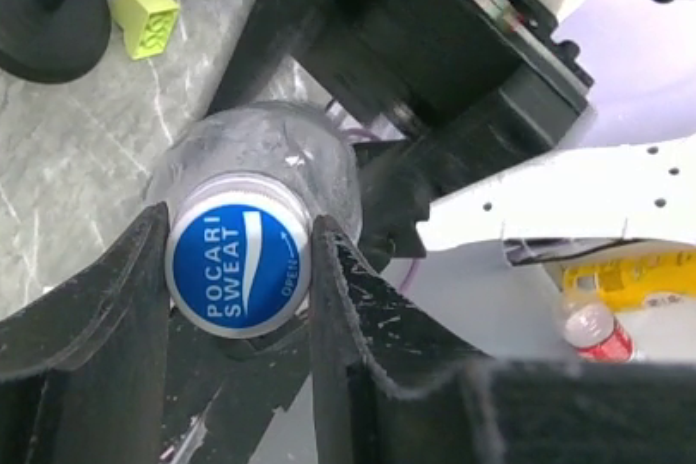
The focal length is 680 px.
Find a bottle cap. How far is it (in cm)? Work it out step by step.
Pixel: (236, 250)
Edge pixels: (167, 255), (308, 255)
Size in pixels = 308 - 167 = 141 px
True size: about 2.6 cm
Depth = focal length * true size / size in pixels = 680 * 2.6 / 141 = 12.5 cm
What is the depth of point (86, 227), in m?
0.462
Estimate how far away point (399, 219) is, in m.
0.202
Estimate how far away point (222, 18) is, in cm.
61.2
